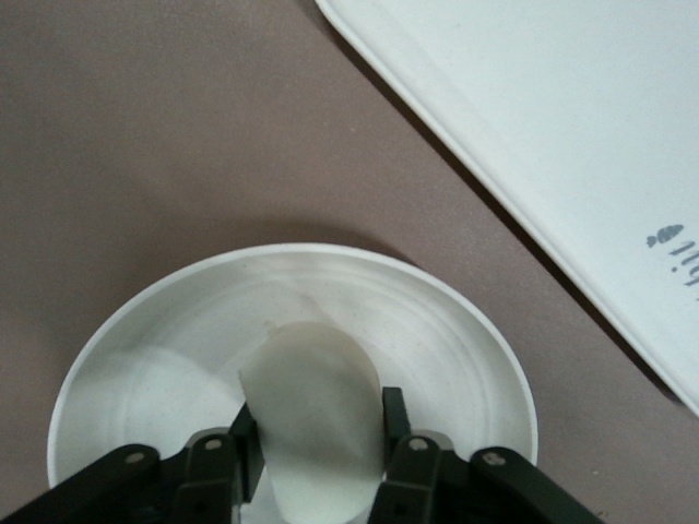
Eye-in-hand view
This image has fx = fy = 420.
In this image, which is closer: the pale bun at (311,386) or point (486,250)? pale bun at (311,386)
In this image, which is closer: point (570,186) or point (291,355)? point (291,355)
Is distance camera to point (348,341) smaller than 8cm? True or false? false
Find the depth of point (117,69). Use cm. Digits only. 14.9
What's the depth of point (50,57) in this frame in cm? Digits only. 14.7
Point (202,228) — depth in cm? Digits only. 16.7
